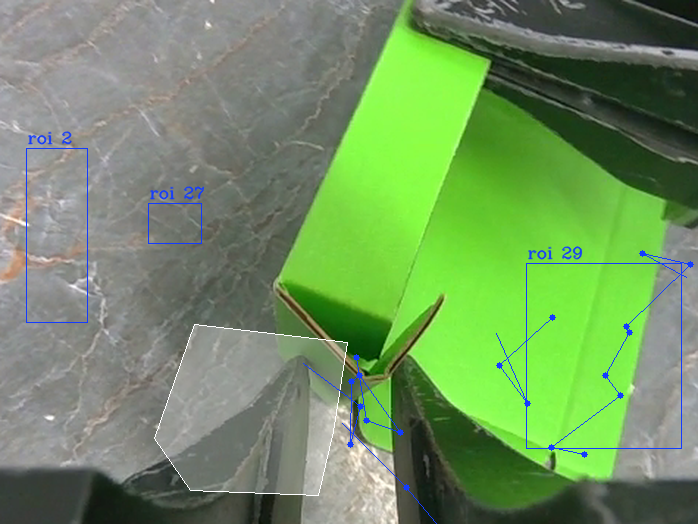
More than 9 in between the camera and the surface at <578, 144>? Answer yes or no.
no
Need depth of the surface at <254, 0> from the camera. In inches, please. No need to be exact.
8 in
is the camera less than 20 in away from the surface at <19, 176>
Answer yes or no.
yes
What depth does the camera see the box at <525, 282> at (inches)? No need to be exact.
8 in
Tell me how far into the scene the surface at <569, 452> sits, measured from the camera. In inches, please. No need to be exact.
8 in
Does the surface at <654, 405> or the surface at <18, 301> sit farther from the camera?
the surface at <654, 405>
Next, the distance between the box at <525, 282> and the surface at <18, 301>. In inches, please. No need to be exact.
7 in
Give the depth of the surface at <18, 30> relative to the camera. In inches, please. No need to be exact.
7 in
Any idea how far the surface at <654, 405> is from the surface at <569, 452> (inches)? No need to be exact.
2 in
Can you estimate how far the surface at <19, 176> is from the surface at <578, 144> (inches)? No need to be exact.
6 in
